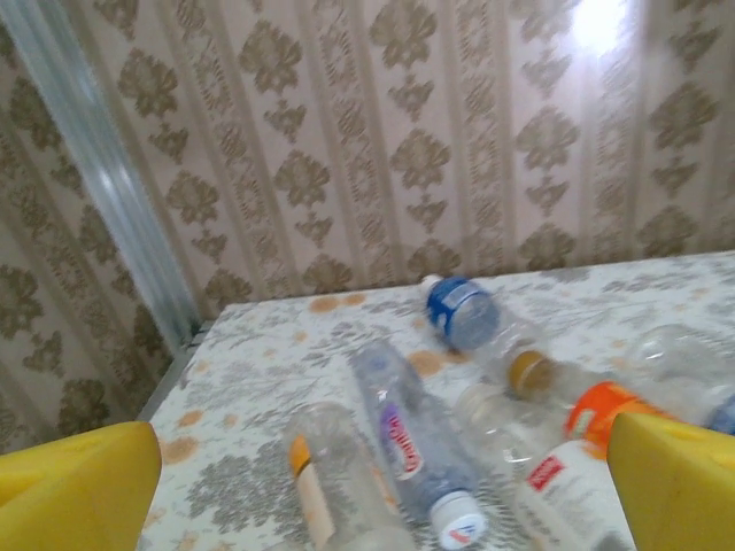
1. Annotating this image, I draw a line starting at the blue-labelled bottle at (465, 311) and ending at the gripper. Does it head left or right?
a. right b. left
b
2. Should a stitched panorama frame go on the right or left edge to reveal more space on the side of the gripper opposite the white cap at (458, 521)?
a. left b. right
a
